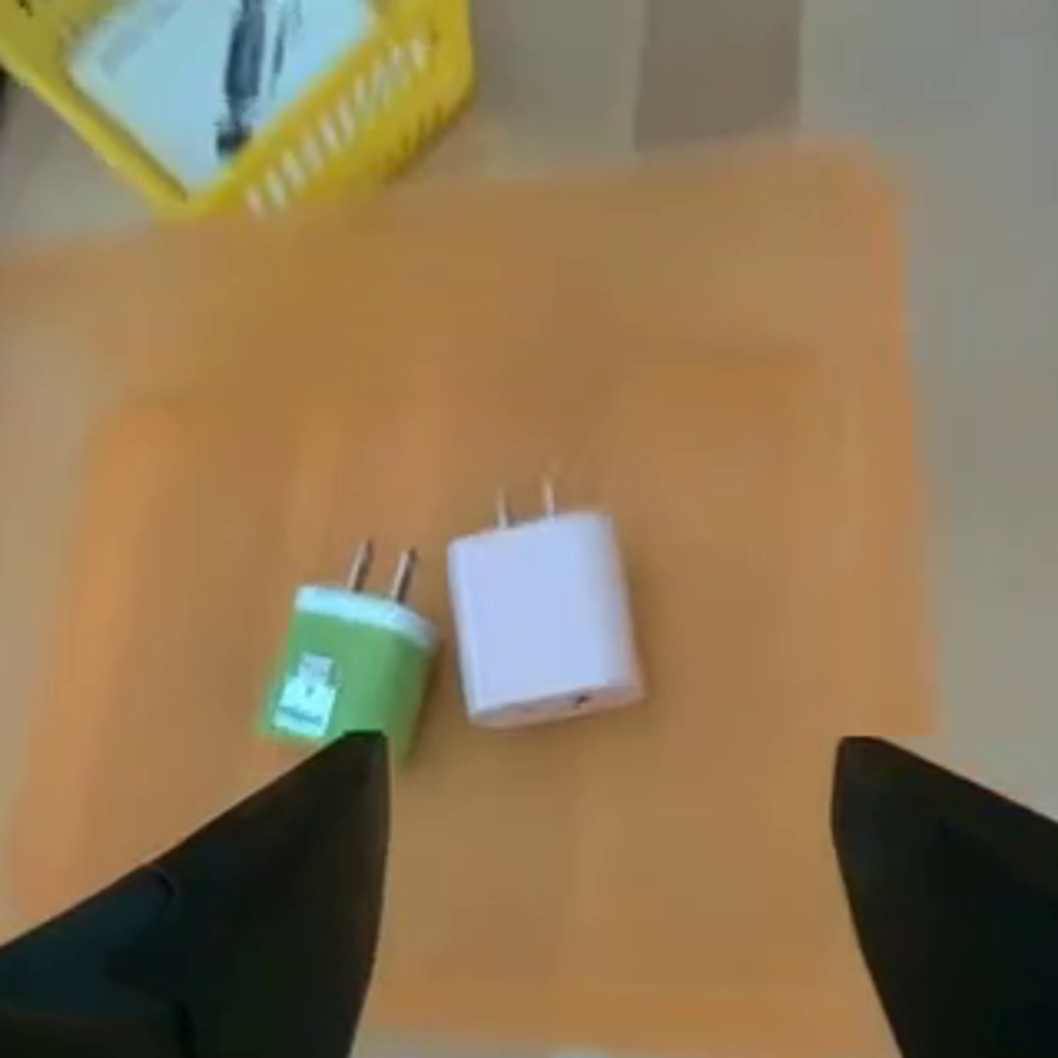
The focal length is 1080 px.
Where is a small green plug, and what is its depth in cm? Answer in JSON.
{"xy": [349, 668], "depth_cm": 25.1}
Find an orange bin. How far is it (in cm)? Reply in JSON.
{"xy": [104, 426], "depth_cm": 32.7}
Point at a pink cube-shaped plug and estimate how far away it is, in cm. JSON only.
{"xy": [542, 618], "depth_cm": 24.7}
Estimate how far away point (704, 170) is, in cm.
23.3
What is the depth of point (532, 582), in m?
0.250
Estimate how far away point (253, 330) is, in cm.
30.2
